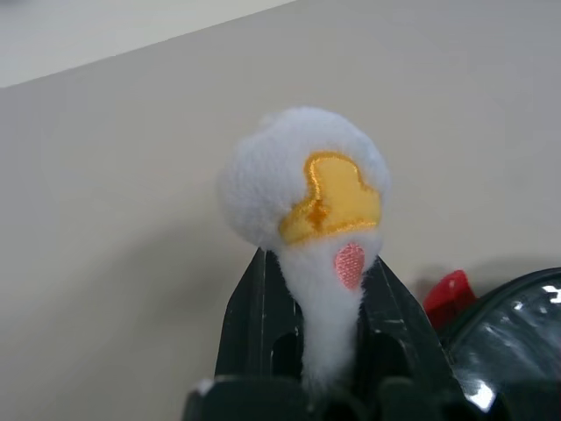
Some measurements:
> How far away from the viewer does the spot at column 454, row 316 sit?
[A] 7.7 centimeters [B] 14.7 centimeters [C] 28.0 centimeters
[B] 14.7 centimeters
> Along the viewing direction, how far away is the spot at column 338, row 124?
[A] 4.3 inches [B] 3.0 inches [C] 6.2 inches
[B] 3.0 inches
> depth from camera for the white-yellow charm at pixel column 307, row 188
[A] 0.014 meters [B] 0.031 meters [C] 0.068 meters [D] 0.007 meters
[C] 0.068 meters
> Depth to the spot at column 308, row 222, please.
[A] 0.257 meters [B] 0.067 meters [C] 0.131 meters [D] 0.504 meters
[B] 0.067 meters
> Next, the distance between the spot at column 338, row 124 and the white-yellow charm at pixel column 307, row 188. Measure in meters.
0.019 meters.
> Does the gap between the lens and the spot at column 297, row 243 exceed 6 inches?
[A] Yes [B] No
[B] No
